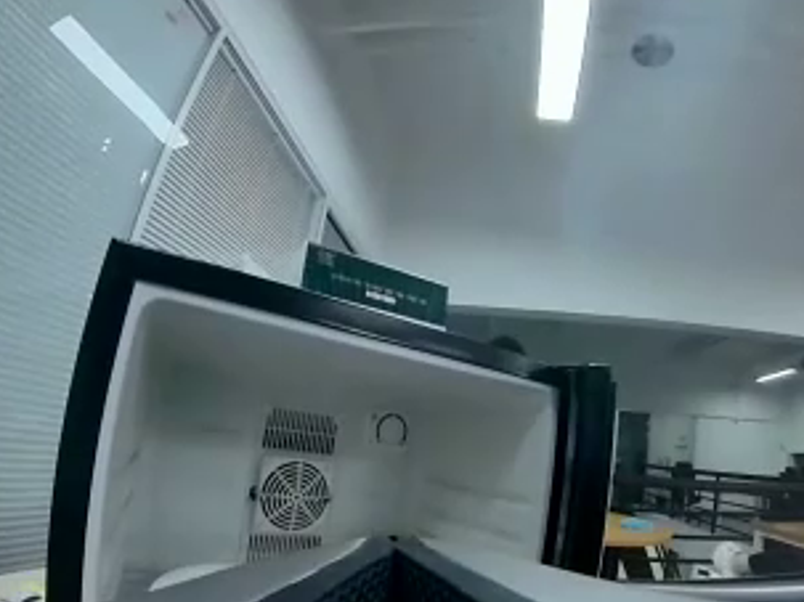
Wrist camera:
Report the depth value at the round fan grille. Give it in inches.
17.3 in
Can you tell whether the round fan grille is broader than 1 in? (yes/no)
Yes
